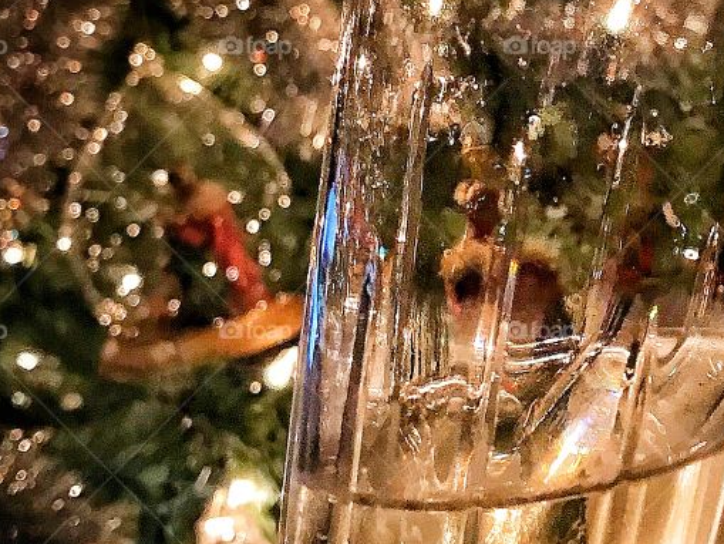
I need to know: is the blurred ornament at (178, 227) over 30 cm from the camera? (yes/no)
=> yes
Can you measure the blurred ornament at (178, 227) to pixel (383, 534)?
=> Around 13.3 cm, point to point.
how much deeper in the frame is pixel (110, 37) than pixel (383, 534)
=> Just about 10.0 cm.
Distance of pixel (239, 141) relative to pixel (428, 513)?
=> roughly 13.8 cm
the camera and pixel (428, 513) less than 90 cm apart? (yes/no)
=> yes
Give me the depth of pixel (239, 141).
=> Depth: 45.3 cm.
